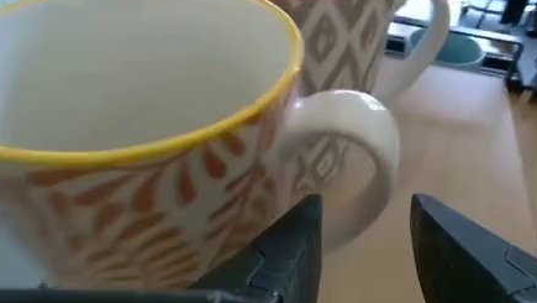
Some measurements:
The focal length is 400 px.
The fingertips will meet the orange-patterned mug @ <116, 123> after a gripper-frame move of 0.08 meters left, 0.02 meters up and 0.02 meters forward.
